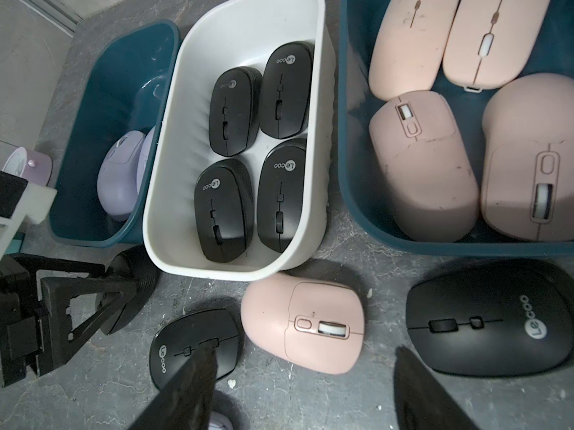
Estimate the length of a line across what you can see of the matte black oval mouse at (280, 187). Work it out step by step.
Physical size ≈ 8.8 cm
Edge pixels: (275, 250), (284, 141)
Size in pixels = √((284 - 275)² + (250 - 141)²) = 109 px
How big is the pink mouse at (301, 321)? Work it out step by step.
Physical size ≈ 9.8 cm
Edge pixels: (241, 310), (362, 334)
Size in pixels = √((362 - 241)² + (334 - 310)²) = 123 px
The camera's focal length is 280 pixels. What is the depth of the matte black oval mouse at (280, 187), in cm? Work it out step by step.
Depth = focal length · physical size / size in pixels = 280 · 8.8 / 109 = 22.6 cm
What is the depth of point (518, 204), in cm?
16.8
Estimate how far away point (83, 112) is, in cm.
35.6
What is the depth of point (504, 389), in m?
0.174
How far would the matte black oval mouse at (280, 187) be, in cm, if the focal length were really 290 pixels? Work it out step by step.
Depth = focal length · physical size / size in pixels = 290 · 8.8 / 109 = 23.4 cm
